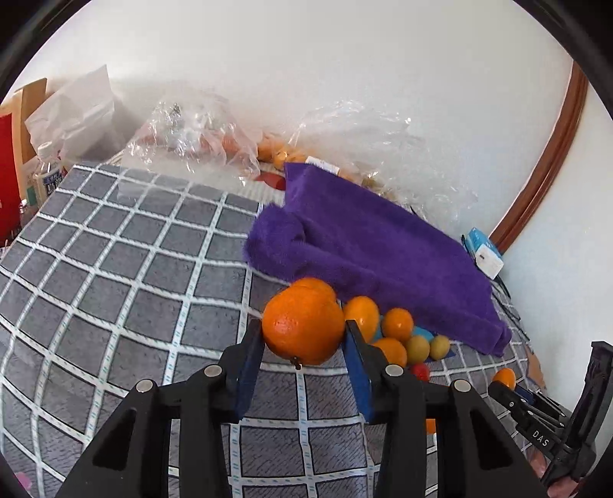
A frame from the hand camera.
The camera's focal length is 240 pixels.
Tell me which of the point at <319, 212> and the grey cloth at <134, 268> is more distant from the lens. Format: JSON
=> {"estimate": "point at <319, 212>"}
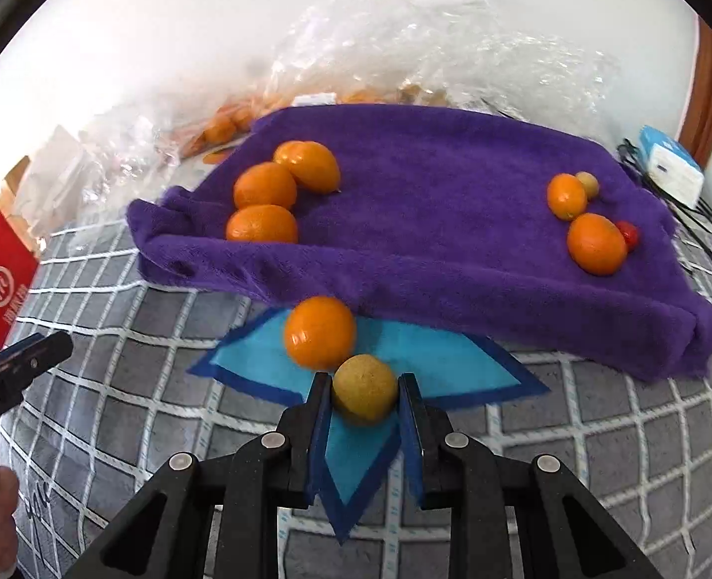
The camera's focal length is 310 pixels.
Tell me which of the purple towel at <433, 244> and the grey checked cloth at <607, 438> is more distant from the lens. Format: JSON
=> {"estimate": "purple towel"}
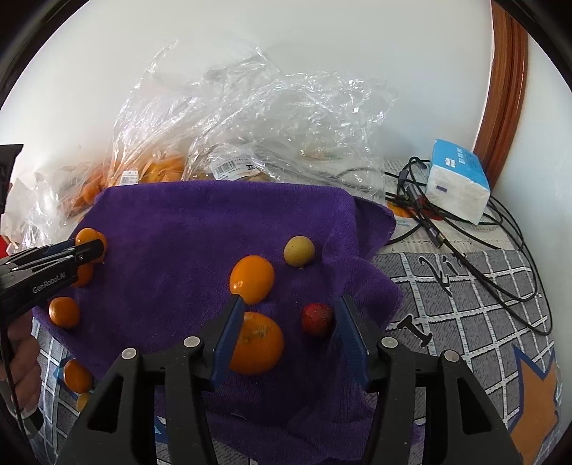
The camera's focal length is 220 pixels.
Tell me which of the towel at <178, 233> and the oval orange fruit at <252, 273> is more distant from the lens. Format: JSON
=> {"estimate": "towel"}
